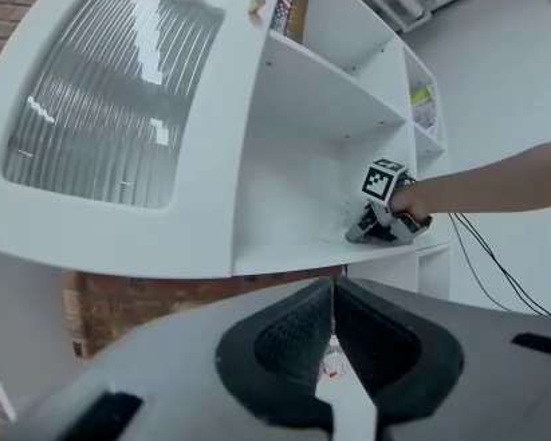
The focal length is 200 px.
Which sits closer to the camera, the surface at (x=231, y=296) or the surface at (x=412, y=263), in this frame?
The surface at (x=412, y=263).
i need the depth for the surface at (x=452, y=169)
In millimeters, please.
702 mm.
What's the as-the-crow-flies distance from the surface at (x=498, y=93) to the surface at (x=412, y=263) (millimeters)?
954 mm.
